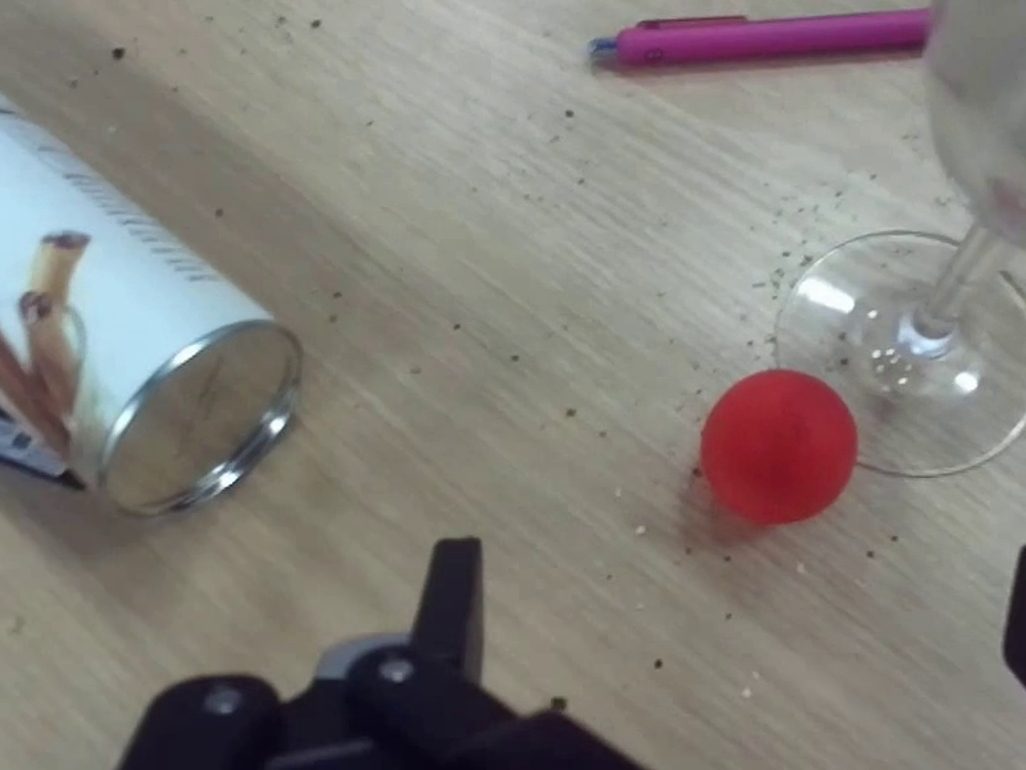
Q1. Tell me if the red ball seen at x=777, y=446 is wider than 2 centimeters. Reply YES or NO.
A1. YES

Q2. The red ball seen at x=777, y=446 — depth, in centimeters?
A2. approx. 25.8 centimeters

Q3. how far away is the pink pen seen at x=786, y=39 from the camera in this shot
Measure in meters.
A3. approx. 0.333 meters

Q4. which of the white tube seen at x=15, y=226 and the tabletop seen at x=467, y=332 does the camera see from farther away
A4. the tabletop

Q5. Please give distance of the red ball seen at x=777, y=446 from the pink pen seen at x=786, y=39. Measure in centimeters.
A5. approx. 16.0 centimeters

